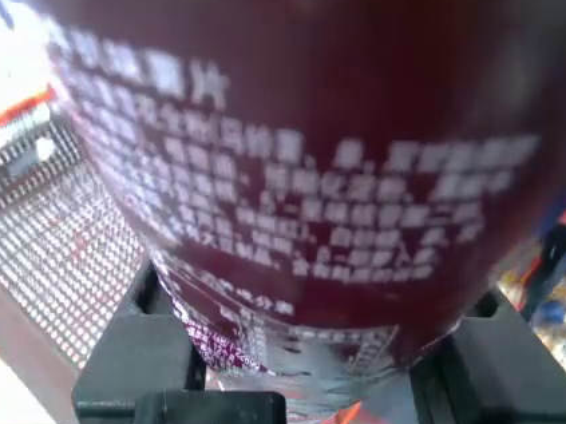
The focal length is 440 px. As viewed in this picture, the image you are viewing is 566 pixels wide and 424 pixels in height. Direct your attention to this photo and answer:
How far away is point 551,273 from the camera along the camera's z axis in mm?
834

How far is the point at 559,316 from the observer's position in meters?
0.68

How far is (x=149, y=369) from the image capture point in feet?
0.25

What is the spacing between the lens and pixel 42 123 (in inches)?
23.43
